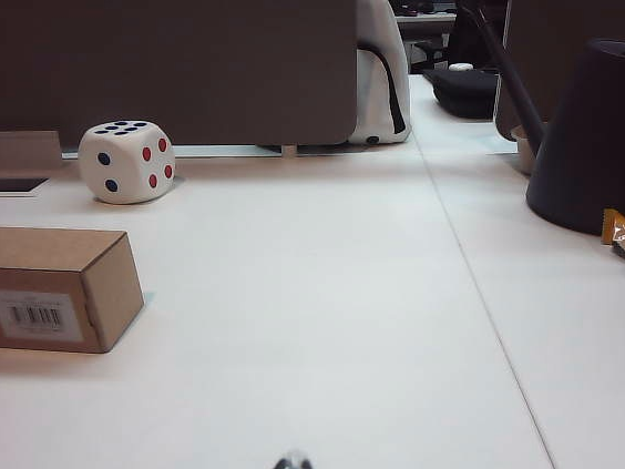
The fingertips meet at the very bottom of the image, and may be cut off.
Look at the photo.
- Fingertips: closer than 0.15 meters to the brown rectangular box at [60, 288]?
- No.
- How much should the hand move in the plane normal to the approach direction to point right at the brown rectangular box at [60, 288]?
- Left by 0.182 meters, then down by 0.108 meters.
